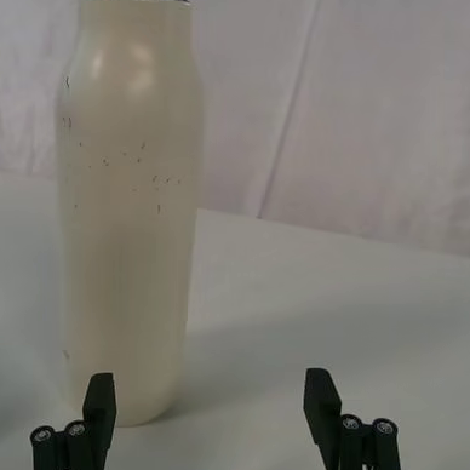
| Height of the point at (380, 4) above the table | 9.0 inches |
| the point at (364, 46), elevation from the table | 7.4 inches |
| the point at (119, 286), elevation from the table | 3.5 inches |
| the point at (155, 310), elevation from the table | 2.9 inches |
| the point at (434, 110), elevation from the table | 5.2 inches |
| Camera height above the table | 7.8 inches |
